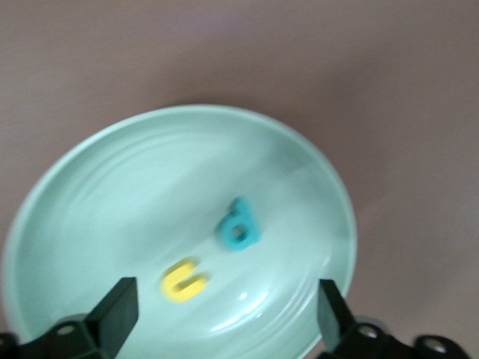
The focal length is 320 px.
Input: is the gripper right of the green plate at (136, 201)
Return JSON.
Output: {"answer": true}
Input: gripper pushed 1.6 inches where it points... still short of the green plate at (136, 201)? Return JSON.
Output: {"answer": false}
